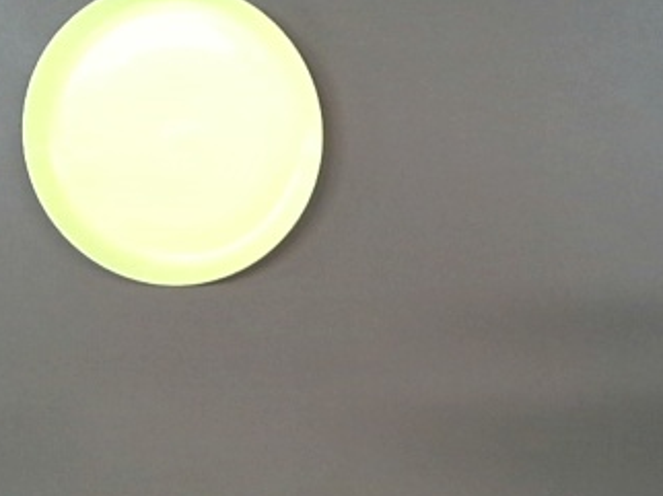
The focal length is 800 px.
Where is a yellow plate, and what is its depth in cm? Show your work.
Position in the image: (169, 118)
Edges: (23, 133), (322, 133)
Span in the image = 322 - 23 = 299 px
Actual span ~ 18.5 cm
Distance from the camera = focal length * actual span / span in the image = 800 * 18.5 / 299 = 49.5 cm
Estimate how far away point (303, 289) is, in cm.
51.3
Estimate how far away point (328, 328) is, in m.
0.516
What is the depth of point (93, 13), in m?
0.481
